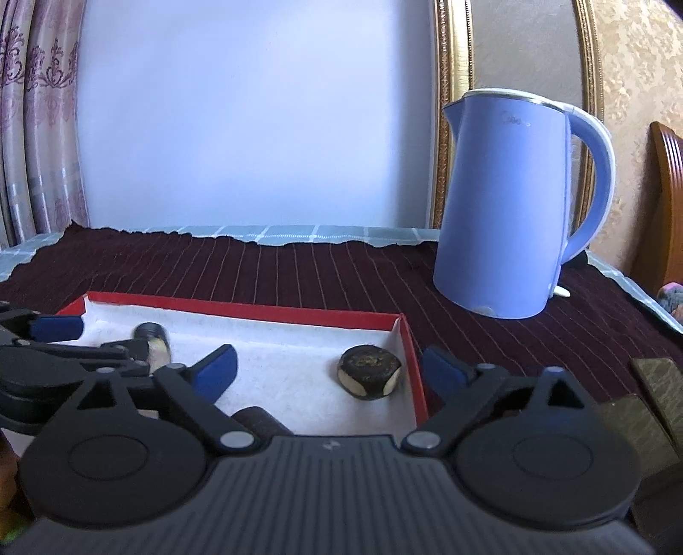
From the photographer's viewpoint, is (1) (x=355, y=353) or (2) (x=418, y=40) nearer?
(1) (x=355, y=353)

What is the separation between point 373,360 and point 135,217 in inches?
40.40

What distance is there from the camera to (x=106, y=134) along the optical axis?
2.703 ft

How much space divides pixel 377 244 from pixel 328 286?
17.6 centimetres

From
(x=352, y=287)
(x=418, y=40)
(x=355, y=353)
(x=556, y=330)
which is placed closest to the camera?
(x=355, y=353)

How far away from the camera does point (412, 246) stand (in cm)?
47.1

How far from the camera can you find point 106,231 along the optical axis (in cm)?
57.9

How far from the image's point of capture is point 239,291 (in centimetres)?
35.2

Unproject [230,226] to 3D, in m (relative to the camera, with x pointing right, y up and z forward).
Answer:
(-0.193, 0.085, 0.591)

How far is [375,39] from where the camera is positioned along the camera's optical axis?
611mm

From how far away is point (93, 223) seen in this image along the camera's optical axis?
0.976 m

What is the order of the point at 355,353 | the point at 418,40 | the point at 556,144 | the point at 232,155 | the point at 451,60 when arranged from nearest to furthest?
the point at 355,353 → the point at 556,144 → the point at 451,60 → the point at 418,40 → the point at 232,155

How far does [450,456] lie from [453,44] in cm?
70.0

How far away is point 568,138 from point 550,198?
72 millimetres

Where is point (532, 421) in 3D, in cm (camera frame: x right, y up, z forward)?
(4.5, -3.3, 5.4)

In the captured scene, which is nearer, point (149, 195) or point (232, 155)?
point (232, 155)

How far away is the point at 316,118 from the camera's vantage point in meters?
0.721

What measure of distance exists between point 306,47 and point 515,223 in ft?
2.210

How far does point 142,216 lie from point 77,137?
472 mm

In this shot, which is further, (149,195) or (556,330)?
(149,195)

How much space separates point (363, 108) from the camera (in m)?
0.689

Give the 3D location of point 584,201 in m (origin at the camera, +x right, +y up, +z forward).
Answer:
(0.587, 0.160, 0.550)

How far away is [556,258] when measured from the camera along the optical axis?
0.287 m
